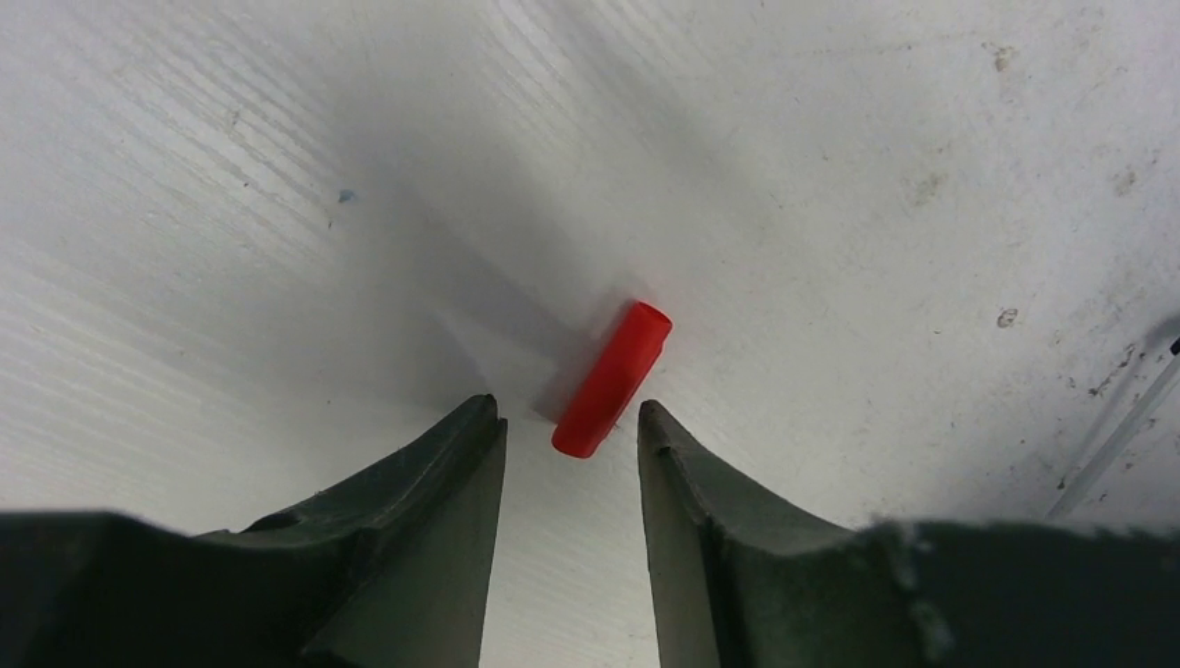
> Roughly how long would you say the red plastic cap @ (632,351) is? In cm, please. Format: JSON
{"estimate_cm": 4.4}
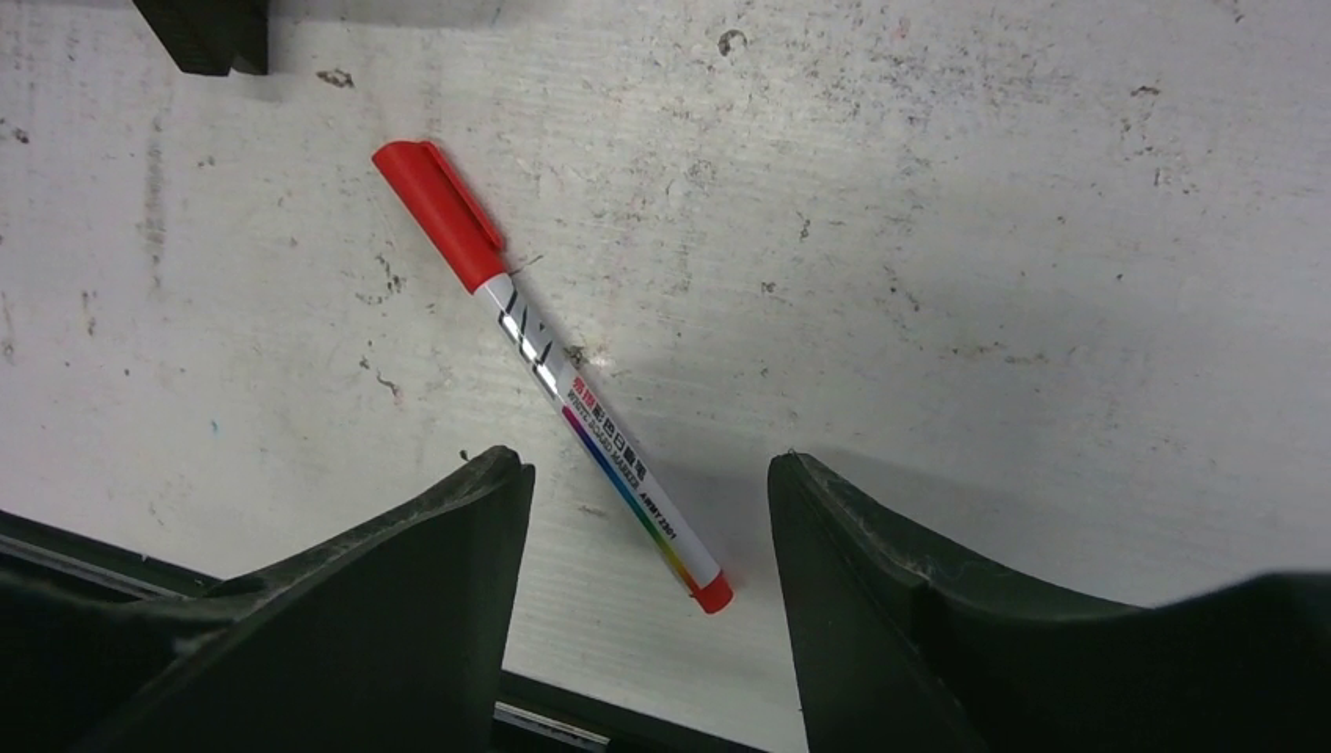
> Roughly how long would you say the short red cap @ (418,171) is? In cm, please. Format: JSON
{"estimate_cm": 3.9}
